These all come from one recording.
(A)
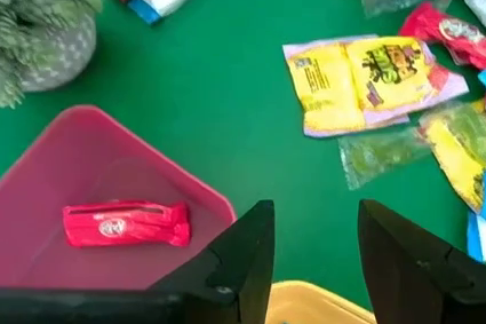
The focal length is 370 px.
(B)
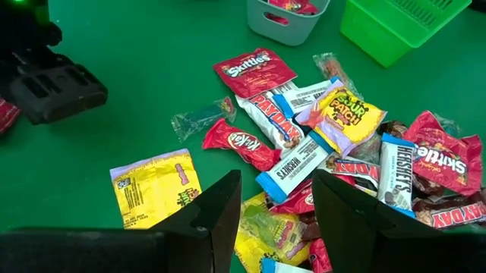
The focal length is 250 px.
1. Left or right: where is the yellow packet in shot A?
right
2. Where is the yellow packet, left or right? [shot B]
left
